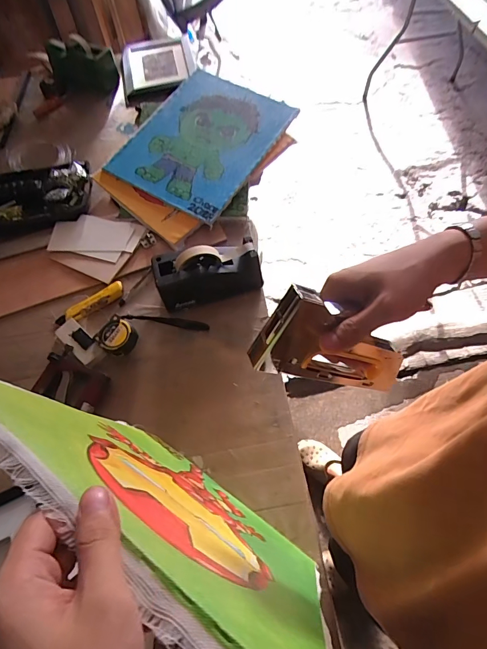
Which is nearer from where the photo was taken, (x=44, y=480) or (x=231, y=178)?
(x=44, y=480)

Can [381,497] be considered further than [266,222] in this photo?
No

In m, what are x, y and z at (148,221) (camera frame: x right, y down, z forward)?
(-0.212, -0.230, 0.833)

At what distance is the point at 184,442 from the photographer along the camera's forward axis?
637 mm

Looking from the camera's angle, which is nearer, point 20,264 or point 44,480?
point 44,480

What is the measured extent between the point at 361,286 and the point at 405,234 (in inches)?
65.48

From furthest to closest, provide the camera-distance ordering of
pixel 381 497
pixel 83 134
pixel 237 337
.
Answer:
pixel 83 134
pixel 237 337
pixel 381 497

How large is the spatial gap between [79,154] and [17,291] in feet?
1.56

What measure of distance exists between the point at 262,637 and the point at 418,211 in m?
1.98

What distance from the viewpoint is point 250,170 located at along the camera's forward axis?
0.88 m

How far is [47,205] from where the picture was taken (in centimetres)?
86.0

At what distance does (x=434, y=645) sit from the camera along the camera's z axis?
334mm

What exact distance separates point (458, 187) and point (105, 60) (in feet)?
5.54

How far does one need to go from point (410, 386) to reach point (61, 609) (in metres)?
1.45

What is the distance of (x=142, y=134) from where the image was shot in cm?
92.2

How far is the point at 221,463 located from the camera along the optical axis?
620 millimetres

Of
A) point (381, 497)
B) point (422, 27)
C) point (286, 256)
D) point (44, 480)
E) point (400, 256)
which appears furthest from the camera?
point (422, 27)

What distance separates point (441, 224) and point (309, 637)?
1920 millimetres

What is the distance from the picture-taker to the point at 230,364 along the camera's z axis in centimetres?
69.5

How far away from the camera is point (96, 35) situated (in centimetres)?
180.1

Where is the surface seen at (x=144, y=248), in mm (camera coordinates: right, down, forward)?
(-216, -165, 813)

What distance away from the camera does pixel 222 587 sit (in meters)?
0.23

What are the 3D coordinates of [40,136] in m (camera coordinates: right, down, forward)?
(-0.569, -0.528, 1.044)
